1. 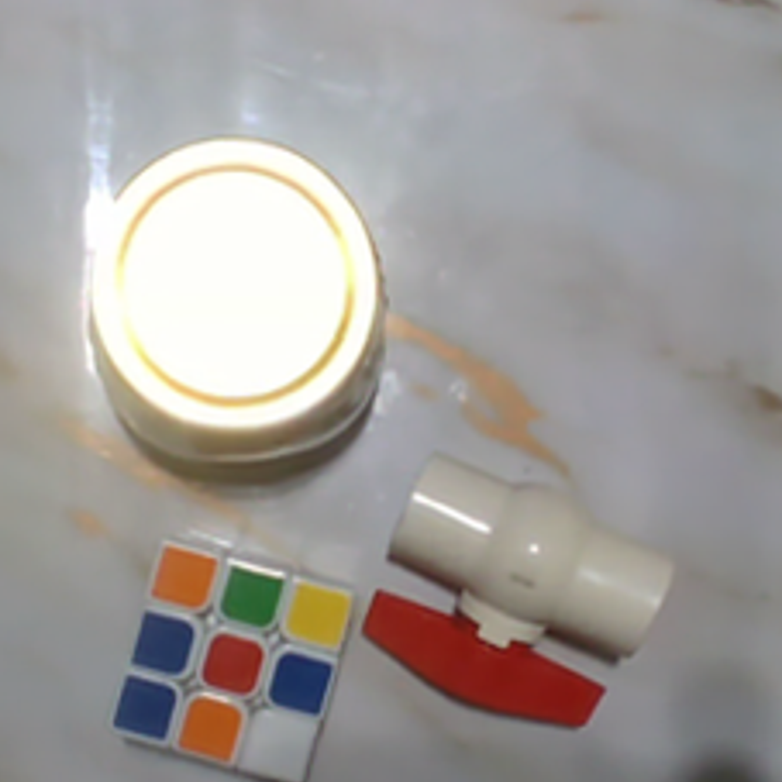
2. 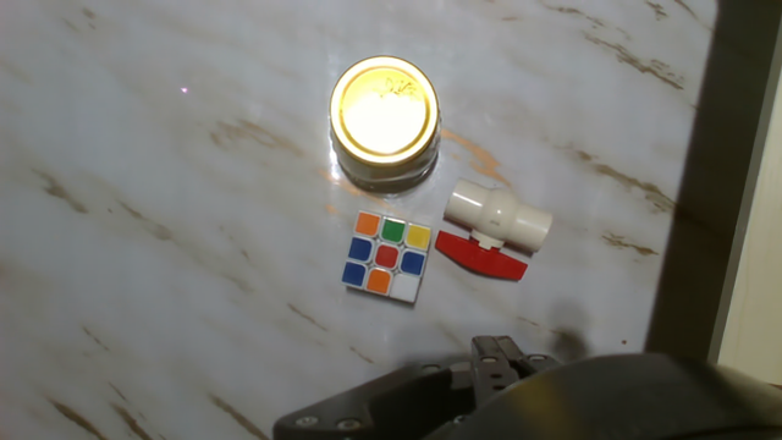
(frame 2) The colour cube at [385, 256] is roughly 2 in across.
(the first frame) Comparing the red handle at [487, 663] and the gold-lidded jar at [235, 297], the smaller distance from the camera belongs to the gold-lidded jar.
